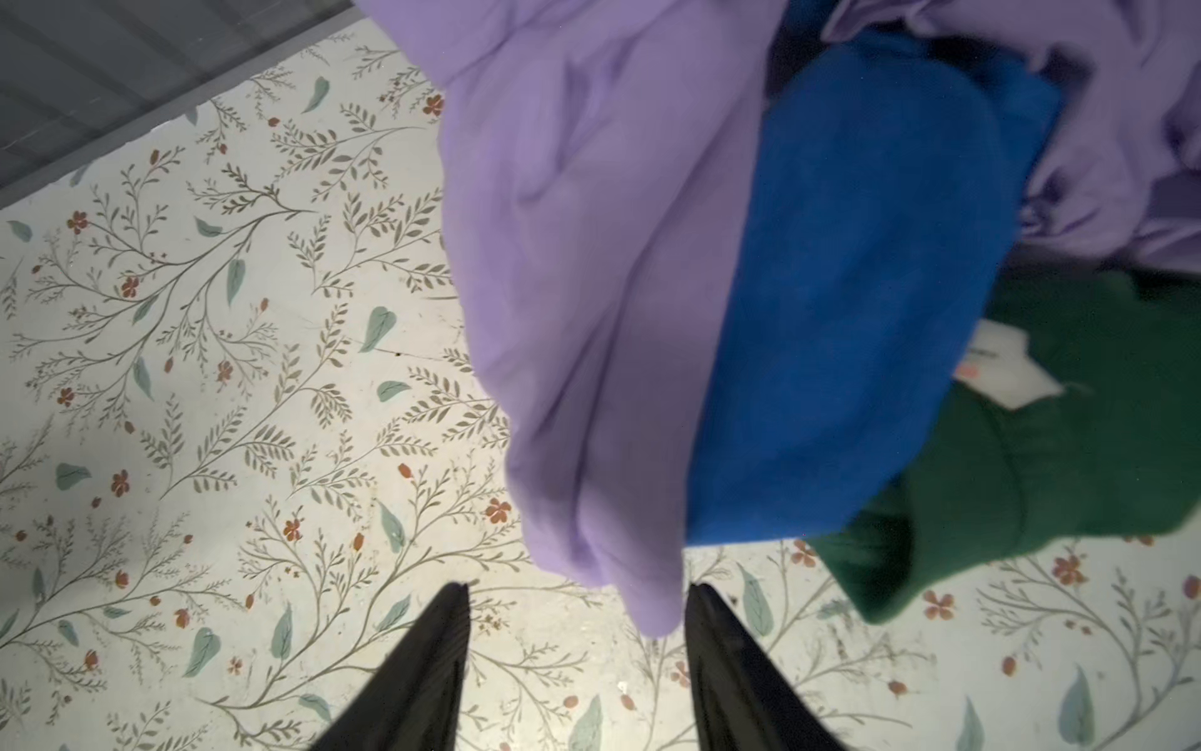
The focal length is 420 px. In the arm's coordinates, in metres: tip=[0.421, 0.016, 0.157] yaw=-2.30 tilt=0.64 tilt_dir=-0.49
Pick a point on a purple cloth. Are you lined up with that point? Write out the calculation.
Purple cloth: at (598, 139)
Where the gripper would land if lowered straight down: (622, 504)
Gap right in the picture ≈ 0.007 m (as if seen from straight overhead; perspective puts the point's pixel left of the landing spot)
Gap up in the picture ≈ 0.103 m
Picture right, in the arm's axes = (cos(yaw), sin(yaw)) = (cos(-2.30), sin(-2.30)) = (-0.666, -0.746)
Picture up, in the arm's axes = (-sin(yaw), cos(yaw)) = (0.746, -0.666)
Move = gap right × picture right + gap up × picture up = 0.007 × (-0.666, -0.746) + 0.103 × (0.746, -0.666) = (0.072, -0.074) m
Goal = tip + move = (0.421, 0.016) + (0.072, -0.074) = (0.493, -0.058) m
Length of the move = √(0.072² + (-0.074)²) = 0.103 m
Lined up (within 0.02 m)? 0.103 ≥ 0.02, so no
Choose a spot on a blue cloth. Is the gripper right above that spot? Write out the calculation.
Blue cloth: at (902, 142)
Where the gripper would land if lowered straight down: (622, 504)
Gap right in the picture ≈ 0.082 m
Gap up in the picture ≈ 0.102 m
Picture right, in the arm's axes = (cos(yaw), sin(yaw)) = (cos(-2.30), sin(-2.30)) = (-0.666, -0.746)
Picture up, in the arm's axes = (-sin(yaw), cos(yaw)) = (0.746, -0.666)
Move = gap right × picture right + gap up × picture up = 0.082 × (-0.666, -0.746) + 0.102 × (0.746, -0.666) = (0.021, -0.129) m
Goal = tip + move = (0.421, 0.016) + (0.021, -0.129) = (0.442, -0.113) m
Length of the move = √(0.021² + (-0.129)²) = 0.131 m
Lined up (within 0.02 m)? 0.131 ≥ 0.02, so no
